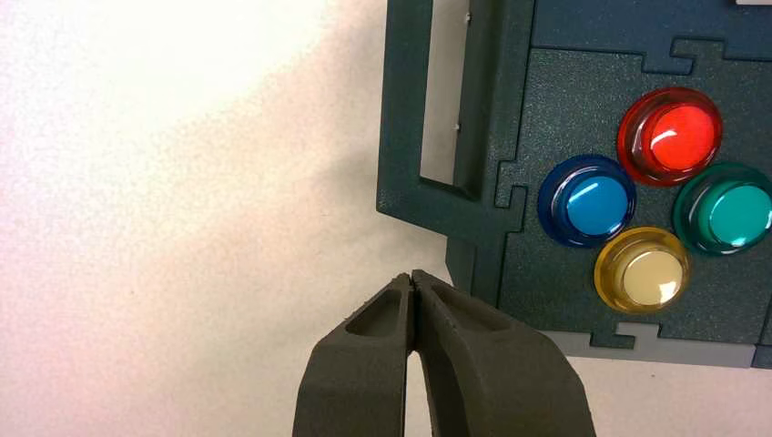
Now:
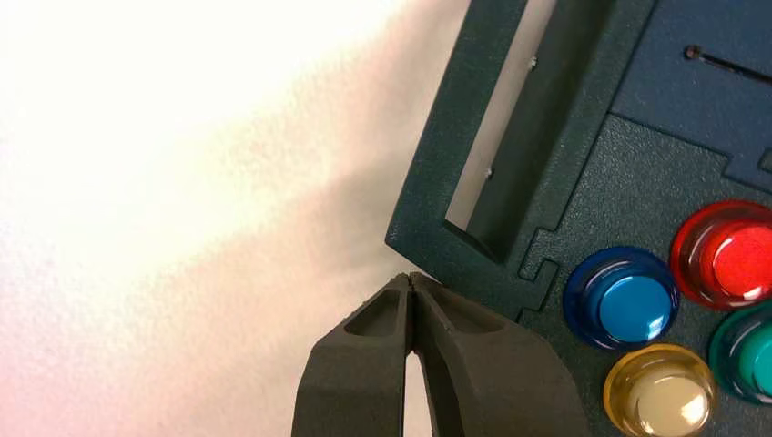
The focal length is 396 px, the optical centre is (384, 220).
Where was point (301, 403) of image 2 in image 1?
on the gripper
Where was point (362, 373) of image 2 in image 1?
on the gripper
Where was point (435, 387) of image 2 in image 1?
on the gripper
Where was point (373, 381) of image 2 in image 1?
on the gripper
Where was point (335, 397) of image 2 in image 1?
on the gripper
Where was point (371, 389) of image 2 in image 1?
on the gripper
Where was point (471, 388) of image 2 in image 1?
on the gripper
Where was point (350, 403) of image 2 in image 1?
on the gripper
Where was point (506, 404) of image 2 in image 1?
on the gripper
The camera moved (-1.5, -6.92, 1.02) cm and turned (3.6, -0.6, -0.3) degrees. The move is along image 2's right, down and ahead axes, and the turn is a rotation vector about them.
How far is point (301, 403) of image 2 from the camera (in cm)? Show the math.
Match in image 1: it moves with the camera, so can't triangulate
Depth by eye ≈ 6.8 cm
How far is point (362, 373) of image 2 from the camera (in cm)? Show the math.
Match in image 1: it moves with the camera, so can't triangulate
Depth by eye ≈ 7.3 cm
